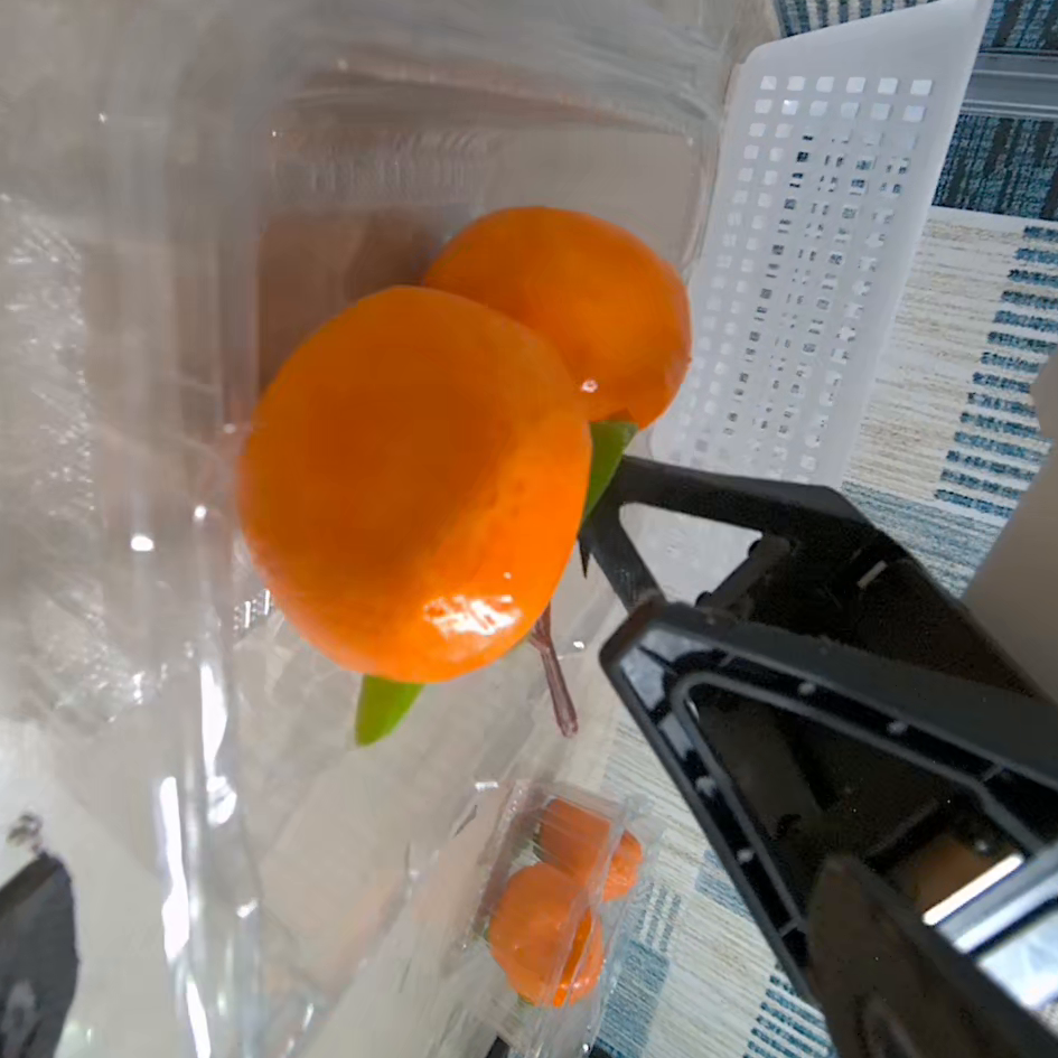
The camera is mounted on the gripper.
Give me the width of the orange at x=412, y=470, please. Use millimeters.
The width across the orange at x=412, y=470 works out to 54 mm.
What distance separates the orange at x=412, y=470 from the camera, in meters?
From the lens, the orange at x=412, y=470 is about 0.112 m away.
